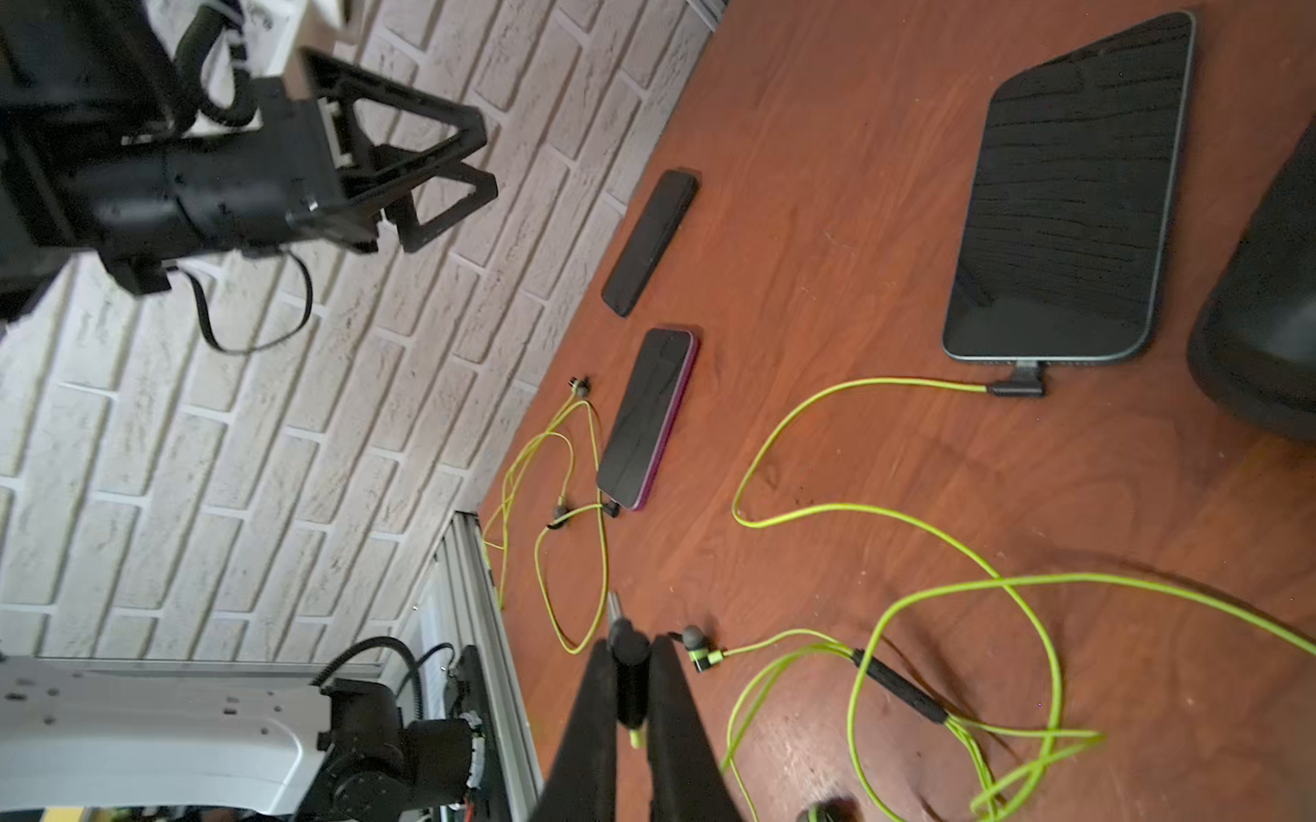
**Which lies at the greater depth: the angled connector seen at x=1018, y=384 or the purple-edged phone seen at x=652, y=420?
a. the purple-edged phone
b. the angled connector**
a. the purple-edged phone

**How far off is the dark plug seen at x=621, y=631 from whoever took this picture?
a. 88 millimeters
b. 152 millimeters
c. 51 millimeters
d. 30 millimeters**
a. 88 millimeters

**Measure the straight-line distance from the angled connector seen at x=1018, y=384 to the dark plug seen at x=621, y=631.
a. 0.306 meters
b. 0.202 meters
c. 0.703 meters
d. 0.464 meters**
b. 0.202 meters

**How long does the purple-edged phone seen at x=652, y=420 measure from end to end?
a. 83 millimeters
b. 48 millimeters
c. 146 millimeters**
c. 146 millimeters

